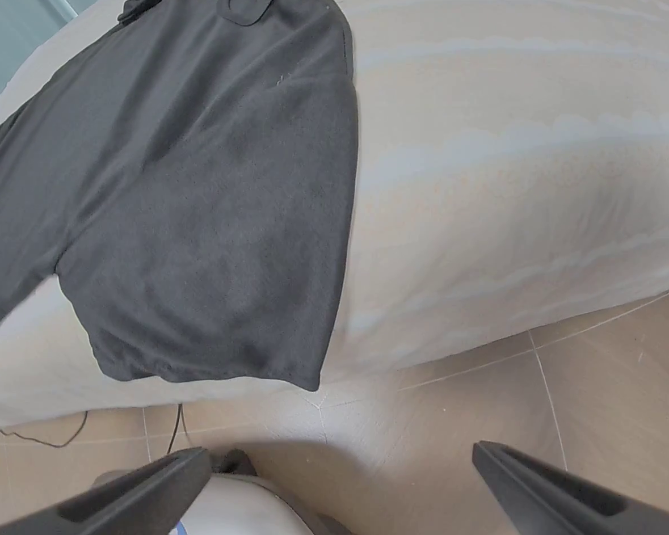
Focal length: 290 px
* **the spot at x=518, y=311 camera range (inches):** 7
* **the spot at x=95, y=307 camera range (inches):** 5
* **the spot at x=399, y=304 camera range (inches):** 6
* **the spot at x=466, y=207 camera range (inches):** 5
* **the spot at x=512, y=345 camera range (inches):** 18
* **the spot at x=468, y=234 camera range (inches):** 5
